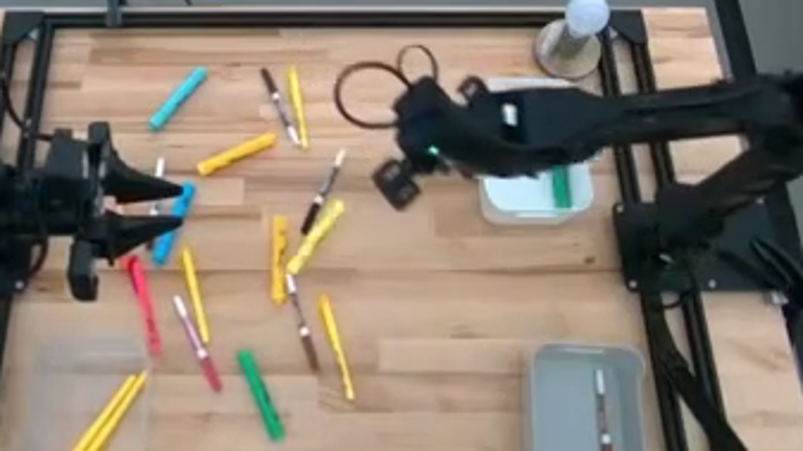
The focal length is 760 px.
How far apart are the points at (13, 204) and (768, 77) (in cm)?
68.6
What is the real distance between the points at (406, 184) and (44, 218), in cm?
38.4
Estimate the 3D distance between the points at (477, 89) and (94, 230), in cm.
45.8
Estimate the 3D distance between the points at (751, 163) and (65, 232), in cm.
68.9
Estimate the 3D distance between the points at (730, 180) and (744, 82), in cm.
18.6
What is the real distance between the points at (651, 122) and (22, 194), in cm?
57.9
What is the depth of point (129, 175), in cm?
74.1
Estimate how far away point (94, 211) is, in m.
0.73
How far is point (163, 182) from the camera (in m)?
0.75
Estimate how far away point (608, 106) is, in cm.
70.9
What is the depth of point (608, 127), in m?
0.70
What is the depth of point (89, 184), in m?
0.74
